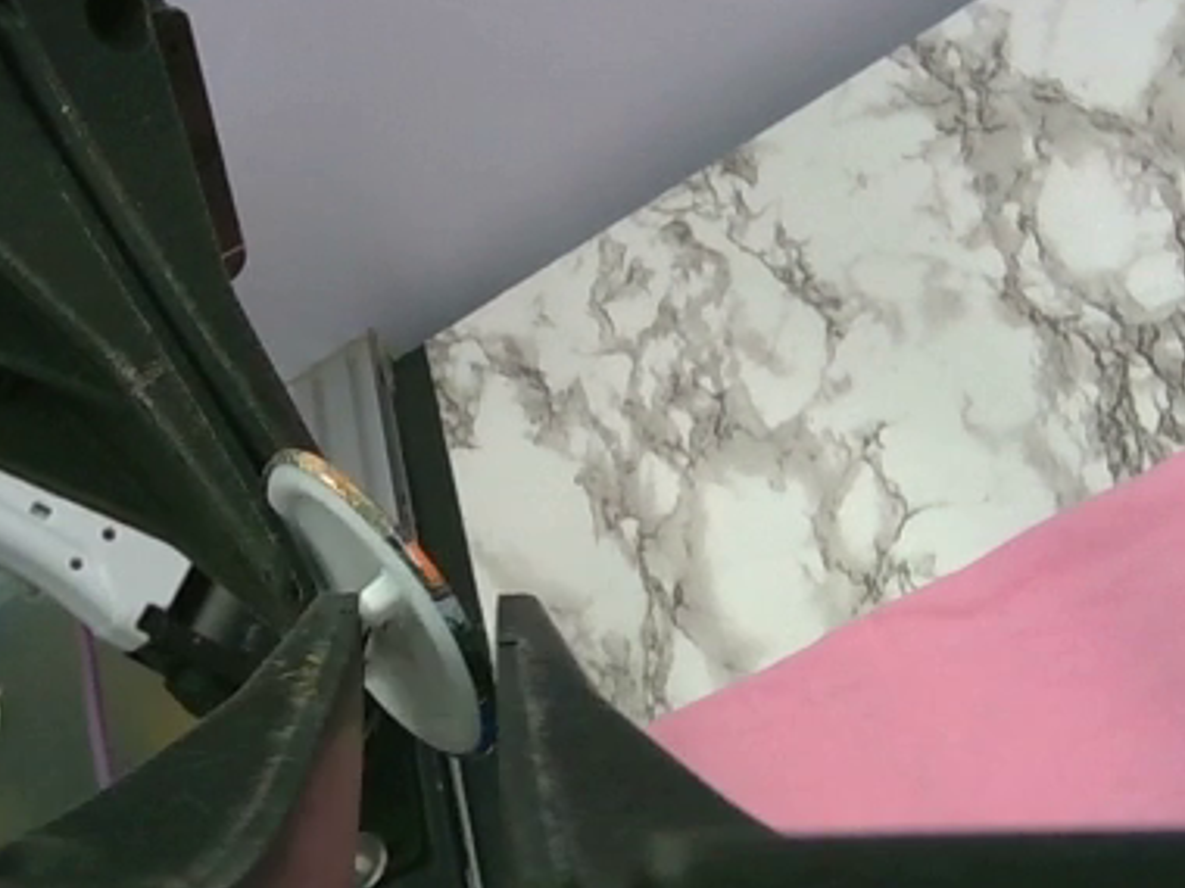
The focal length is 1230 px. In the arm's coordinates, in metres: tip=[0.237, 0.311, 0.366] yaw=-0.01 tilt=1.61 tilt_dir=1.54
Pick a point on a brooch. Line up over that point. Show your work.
Brooch: at (382, 602)
Spot straight below the gripper: (432, 620)
Offset right in the image: about 0.000 m
Offset up in the image: about -0.004 m
Image right, in the arm's axes = (cos(yaw), sin(yaw)) = (cos(-0.01), sin(-0.01)) = (1.000, -0.010)
Image up, in the arm's axes = (-sin(yaw), cos(yaw)) = (0.010, 1.000)
Move = offset right * image right + offset up * image up = 0.000 * (1.000, -0.010) + (-0.004) * (0.010, 1.000) = (0.000, -0.004) m
New position = tip + move = (0.237, 0.311) + (0.000, -0.004) = (0.237, 0.307) m
Distance to move = sqrt(0.000^2 + (-0.004)^2) = 0.004 m
Lined up already (within 0.02 m)? 0.004 < 0.02, so yes
